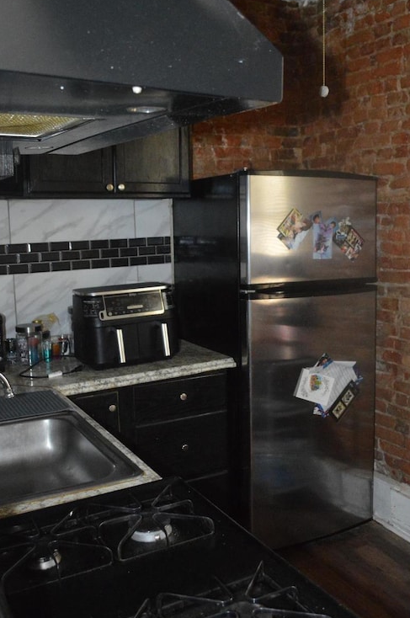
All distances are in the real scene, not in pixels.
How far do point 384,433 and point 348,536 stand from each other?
52 cm

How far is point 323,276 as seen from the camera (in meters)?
2.82

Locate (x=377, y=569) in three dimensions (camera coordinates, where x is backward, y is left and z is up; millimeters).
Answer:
(-2748, -753, -1134)

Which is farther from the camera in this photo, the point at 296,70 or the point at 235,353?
the point at 296,70

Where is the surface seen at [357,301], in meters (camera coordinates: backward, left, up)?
(-2.91, -0.71, 0.04)

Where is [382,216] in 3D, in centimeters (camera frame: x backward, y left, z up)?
(-298, -86, 44)

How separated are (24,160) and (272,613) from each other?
220 centimetres

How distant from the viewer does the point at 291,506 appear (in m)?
2.89

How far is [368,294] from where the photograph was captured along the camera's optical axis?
2940 mm

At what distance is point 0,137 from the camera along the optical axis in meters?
1.22

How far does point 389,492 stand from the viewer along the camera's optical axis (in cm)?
306

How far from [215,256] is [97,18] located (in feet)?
7.42

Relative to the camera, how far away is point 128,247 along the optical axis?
3242 mm

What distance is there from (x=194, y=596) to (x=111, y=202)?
94.5 inches

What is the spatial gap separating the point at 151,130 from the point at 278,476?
208 centimetres

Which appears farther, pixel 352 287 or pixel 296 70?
pixel 296 70

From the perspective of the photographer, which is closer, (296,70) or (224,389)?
(224,389)

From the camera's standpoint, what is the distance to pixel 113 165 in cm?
288

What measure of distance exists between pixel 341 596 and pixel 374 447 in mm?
803

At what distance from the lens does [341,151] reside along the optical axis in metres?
3.23

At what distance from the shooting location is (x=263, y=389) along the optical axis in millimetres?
2758
